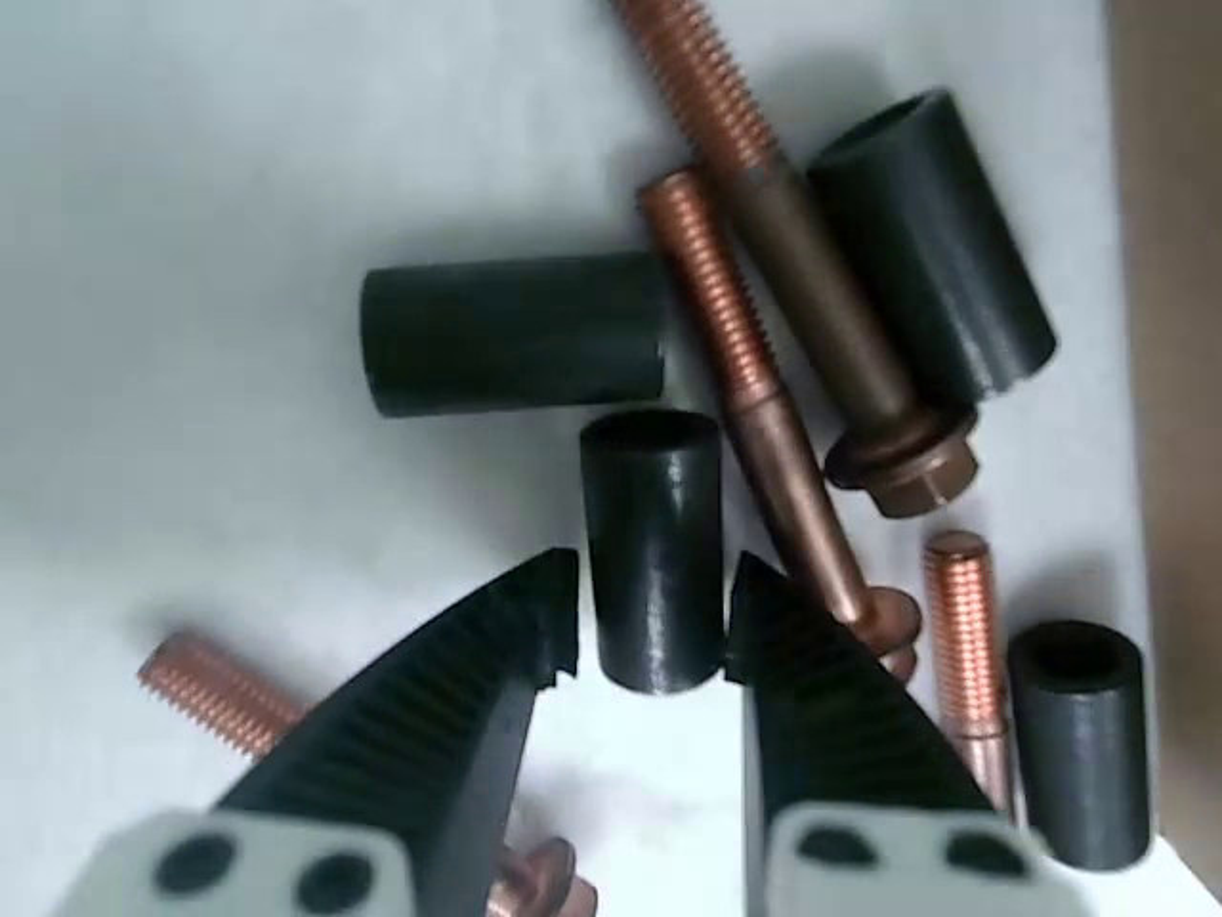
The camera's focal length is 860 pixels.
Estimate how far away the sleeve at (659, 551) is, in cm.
10.9
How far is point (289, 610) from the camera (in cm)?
12.2
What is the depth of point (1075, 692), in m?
0.12
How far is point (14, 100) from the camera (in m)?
0.10
